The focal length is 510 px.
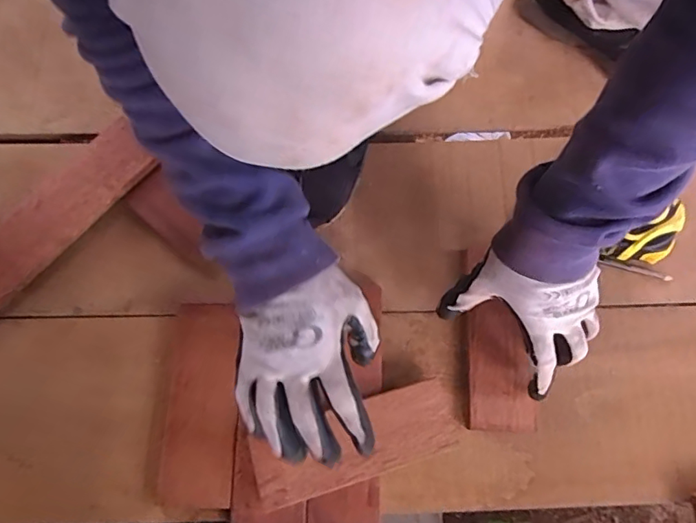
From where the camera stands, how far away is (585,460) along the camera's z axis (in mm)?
475

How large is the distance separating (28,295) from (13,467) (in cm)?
15.7

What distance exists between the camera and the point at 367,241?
527 mm

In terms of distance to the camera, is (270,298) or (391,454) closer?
(270,298)

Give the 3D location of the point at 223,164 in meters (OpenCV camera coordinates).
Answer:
(-0.087, -0.068, 0.359)

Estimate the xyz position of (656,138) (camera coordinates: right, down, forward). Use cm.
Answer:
(18.5, -7.3, 30.5)

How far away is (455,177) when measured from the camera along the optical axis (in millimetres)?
560

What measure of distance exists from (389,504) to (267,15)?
0.422 metres

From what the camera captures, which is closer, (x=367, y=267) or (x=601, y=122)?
(x=601, y=122)

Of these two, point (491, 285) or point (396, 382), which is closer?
point (491, 285)

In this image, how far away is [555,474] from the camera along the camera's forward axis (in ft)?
1.543

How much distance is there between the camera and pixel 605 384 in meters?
0.497

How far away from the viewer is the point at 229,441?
1.524ft

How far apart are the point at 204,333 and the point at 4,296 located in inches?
7.74

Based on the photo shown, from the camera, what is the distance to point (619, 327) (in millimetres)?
512

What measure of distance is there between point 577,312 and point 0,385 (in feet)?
1.739

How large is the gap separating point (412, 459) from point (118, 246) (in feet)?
1.145

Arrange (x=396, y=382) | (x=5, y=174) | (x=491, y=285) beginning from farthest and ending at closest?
(x=5, y=174) → (x=396, y=382) → (x=491, y=285)

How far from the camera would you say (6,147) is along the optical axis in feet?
1.822

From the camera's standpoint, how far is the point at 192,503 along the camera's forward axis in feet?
1.480

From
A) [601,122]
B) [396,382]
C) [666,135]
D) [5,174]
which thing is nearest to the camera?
[666,135]

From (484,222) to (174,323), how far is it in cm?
33.2

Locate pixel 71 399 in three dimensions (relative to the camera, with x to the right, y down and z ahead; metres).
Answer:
(-0.261, 0.130, 0.487)
